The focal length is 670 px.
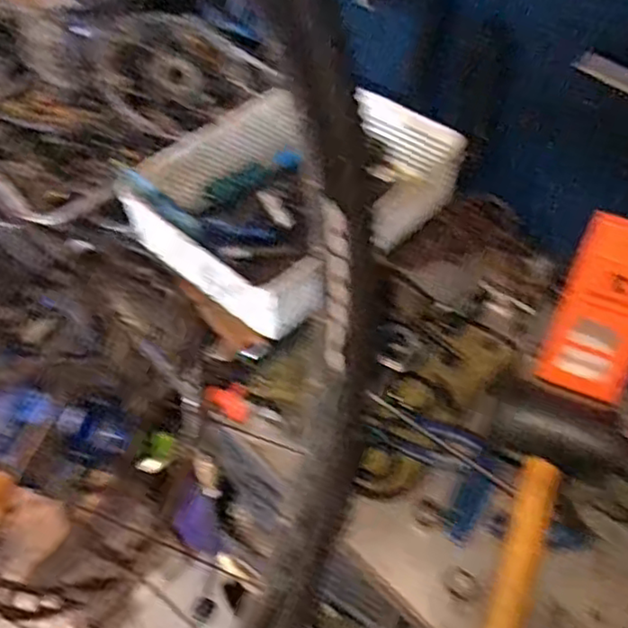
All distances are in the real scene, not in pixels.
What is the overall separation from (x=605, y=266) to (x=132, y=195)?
1.600ft

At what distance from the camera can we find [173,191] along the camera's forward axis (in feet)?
2.51

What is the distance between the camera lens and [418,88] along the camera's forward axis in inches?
30.78

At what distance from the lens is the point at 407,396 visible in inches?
26.94

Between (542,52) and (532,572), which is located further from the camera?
(542,52)

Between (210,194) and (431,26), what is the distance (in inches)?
12.47

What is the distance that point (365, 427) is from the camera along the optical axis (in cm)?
65.8

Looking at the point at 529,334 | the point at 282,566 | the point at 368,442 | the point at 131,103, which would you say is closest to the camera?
the point at 282,566

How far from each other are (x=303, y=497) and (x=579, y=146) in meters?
0.49

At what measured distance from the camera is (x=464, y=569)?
578mm

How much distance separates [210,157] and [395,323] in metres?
0.30

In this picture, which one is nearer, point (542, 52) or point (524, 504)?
point (524, 504)

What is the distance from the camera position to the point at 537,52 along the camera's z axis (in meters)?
0.73

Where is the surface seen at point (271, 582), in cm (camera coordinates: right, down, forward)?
(-3.3, 20.7, 51.5)

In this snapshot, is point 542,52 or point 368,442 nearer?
point 368,442

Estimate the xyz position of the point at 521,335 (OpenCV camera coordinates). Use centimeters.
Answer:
(22.5, 2.3, 72.6)

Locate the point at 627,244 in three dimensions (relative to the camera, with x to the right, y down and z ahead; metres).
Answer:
(0.280, -0.062, 0.598)

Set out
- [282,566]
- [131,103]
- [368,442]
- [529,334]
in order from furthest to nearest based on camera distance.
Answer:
[131,103] → [529,334] → [368,442] → [282,566]

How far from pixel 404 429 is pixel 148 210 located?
0.36m

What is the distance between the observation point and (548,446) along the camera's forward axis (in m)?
0.63

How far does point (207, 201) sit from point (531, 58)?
0.40m

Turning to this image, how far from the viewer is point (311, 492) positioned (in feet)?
1.77

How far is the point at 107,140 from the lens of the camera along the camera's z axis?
33.09 inches
